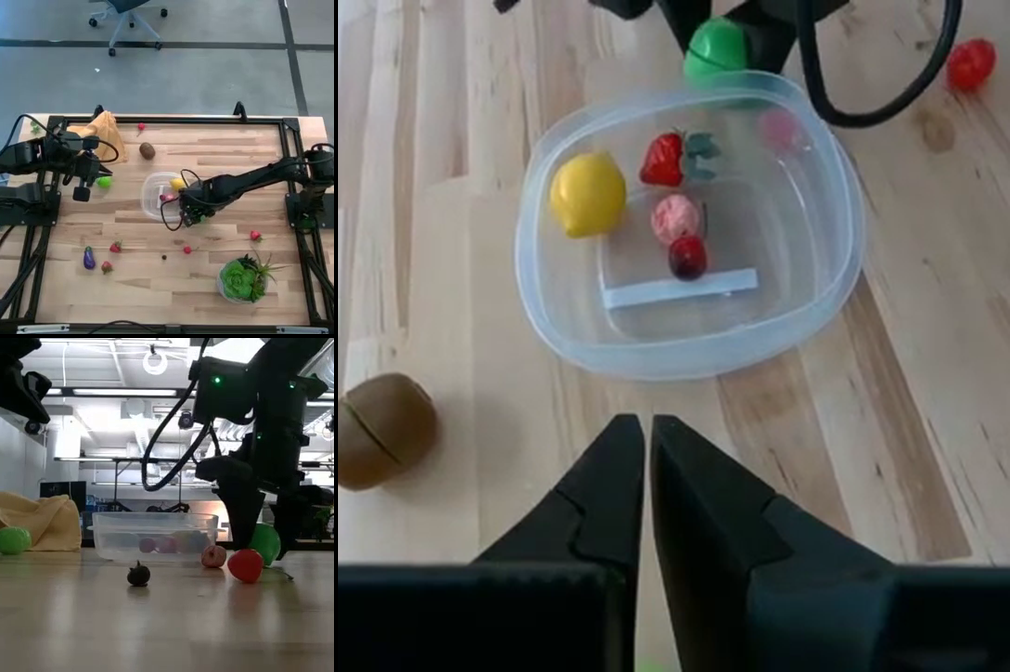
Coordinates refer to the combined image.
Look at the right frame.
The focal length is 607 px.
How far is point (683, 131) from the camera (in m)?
0.364
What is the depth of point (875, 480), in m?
0.270
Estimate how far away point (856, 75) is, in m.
0.364
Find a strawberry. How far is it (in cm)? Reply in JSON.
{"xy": [665, 160], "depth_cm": 34.4}
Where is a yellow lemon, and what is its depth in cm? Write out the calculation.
Location: (586, 196)
Edges: (587, 153), (587, 237)
Apparent size = 237 - 153 = 84 px
Real size ~ 4.7 cm
Depth = focal length * real size / apparent size = 607 * 4.7 / 84 = 34.0 cm
